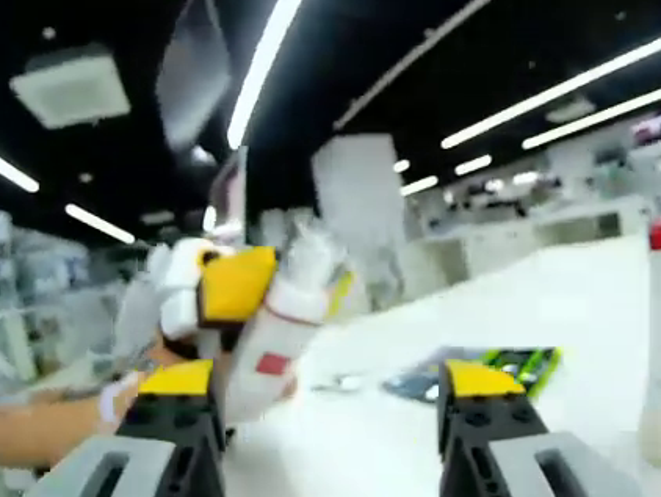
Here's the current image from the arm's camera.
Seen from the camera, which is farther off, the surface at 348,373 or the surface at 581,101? surface at 581,101
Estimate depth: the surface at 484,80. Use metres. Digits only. 3.55
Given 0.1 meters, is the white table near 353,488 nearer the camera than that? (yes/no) No.
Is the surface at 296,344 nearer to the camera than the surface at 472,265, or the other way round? surface at 296,344
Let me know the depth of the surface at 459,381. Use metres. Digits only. 0.09
